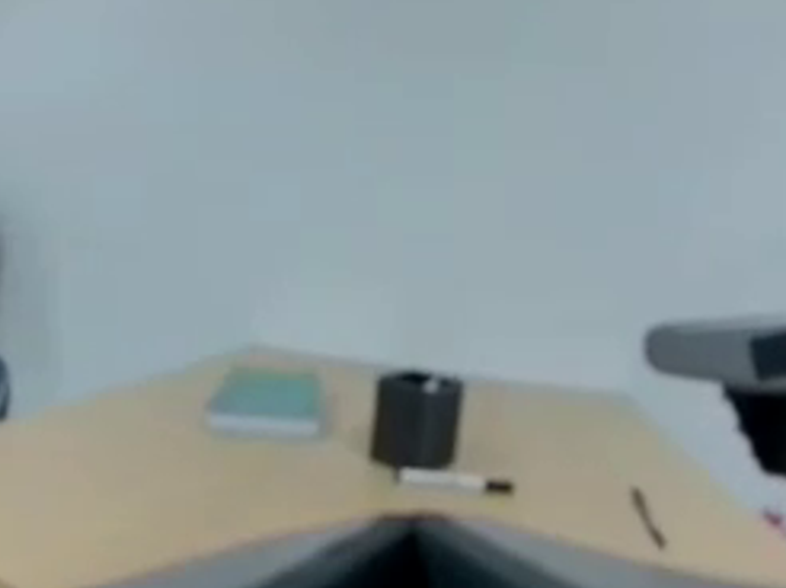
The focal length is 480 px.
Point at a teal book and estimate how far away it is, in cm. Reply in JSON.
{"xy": [257, 401], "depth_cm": 70.8}
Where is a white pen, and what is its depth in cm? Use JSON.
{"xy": [407, 474], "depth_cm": 55.6}
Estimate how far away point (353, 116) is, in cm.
124.0
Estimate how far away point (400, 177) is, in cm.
122.4
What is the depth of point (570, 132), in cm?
115.9
